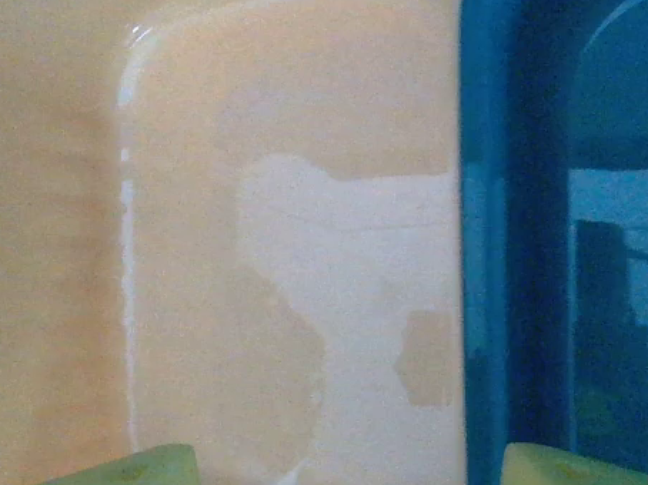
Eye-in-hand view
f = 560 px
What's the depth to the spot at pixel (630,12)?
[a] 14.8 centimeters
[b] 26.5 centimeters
a
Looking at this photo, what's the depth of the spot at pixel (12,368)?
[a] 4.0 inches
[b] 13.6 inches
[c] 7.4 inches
c
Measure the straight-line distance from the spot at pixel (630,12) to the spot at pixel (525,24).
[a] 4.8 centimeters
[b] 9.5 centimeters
a
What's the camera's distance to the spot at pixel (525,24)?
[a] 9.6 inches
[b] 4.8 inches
b
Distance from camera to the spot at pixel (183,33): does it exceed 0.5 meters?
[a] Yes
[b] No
b
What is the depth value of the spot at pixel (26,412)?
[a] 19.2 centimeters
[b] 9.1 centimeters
a
